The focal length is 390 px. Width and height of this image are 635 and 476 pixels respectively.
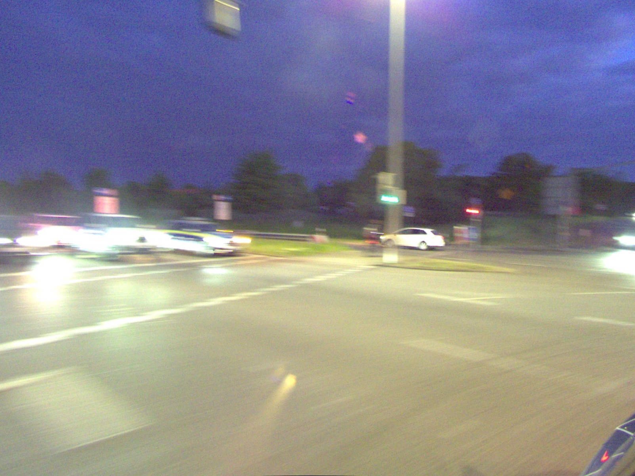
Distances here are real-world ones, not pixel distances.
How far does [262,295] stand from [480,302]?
438cm

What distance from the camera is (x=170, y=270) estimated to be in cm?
1141

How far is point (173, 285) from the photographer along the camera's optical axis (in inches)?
346

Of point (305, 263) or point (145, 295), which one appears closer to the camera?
point (145, 295)

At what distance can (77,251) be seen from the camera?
611 inches

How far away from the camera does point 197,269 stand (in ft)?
39.5

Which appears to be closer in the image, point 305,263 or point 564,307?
point 564,307

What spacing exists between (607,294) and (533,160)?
191ft

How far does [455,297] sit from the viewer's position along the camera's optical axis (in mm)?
8410

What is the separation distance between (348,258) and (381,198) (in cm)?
301

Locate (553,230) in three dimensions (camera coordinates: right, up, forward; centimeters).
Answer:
(2721, 83, 4586)

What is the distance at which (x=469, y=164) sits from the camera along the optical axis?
50.1 metres

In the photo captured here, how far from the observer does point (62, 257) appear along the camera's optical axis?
14577 mm

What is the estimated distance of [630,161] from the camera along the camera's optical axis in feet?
93.4

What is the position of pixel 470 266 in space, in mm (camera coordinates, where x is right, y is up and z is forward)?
(5490, -977, 14227)

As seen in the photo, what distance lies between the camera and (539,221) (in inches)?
1803

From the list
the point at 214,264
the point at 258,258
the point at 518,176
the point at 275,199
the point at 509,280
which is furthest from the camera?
the point at 518,176

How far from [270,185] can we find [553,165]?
43.2m

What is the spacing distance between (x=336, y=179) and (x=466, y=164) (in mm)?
16596

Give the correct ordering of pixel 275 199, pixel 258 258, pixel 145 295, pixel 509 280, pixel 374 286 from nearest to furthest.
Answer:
pixel 145 295, pixel 374 286, pixel 509 280, pixel 258 258, pixel 275 199

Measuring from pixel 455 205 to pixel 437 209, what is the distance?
2771 mm

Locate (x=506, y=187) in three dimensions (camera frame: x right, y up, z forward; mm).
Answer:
(31566, 8197, 66307)

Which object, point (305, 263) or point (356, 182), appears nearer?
point (305, 263)
